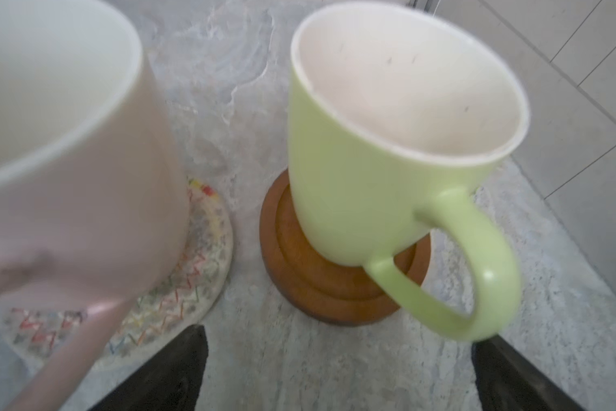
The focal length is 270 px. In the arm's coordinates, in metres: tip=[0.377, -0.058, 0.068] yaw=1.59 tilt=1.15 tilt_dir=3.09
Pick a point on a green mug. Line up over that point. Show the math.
Green mug: at (409, 95)
Going straight down, the gripper lands at: (318, 365)
Error right in the image: about 0.032 m
Error up in the image: about 0.094 m
Image right, in the arm's axes = (cos(yaw), sin(yaw)) = (cos(1.59), sin(1.59)) = (-0.019, 1.000)
Image up, in the arm's axes = (-sin(yaw), cos(yaw)) = (-1.000, -0.019)
Move = error right * image right + error up * image up = 0.032 * (-0.019, 1.000) + 0.094 * (-1.000, -0.019) = (-0.095, 0.030) m
Goal = tip + move = (0.377, -0.058) + (-0.095, 0.030) = (0.282, -0.028) m
Distance to move = sqrt((-0.095)^2 + 0.030^2) = 0.100 m
Lined up already (within 0.02 m)? 0.100 >= 0.02, so no
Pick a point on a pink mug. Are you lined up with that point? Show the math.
Pink mug: at (74, 205)
Going straight down, the gripper lands at: (318, 365)
Error right in the image: about -0.069 m
Error up in the image: about 0.015 m
Image right, in the arm's axes = (cos(yaw), sin(yaw)) = (cos(1.59), sin(1.59)) = (-0.019, 1.000)
Image up, in the arm's axes = (-sin(yaw), cos(yaw)) = (-1.000, -0.019)
Move = error right * image right + error up * image up = -0.069 * (-0.019, 1.000) + 0.015 * (-1.000, -0.019) = (-0.014, -0.069) m
Goal = tip + move = (0.377, -0.058) + (-0.014, -0.069) = (0.363, -0.127) m
Distance to move = sqrt((-0.014)^2 + (-0.069)^2) = 0.070 m
Lined up (within 0.02 m)? 0.070 >= 0.02, so no
